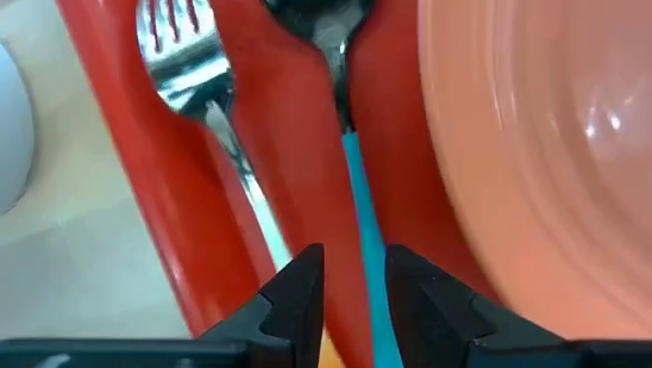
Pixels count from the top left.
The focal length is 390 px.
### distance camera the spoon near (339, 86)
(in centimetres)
That's 12.9 centimetres.

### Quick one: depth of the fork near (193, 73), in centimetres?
12.2 centimetres.

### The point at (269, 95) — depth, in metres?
It's roughly 0.139 metres from the lens.

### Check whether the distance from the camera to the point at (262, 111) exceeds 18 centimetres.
No.

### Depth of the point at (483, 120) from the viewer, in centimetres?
I'd say 11.0 centimetres.

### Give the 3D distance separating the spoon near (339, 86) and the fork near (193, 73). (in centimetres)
Roughly 4.7 centimetres in a straight line.

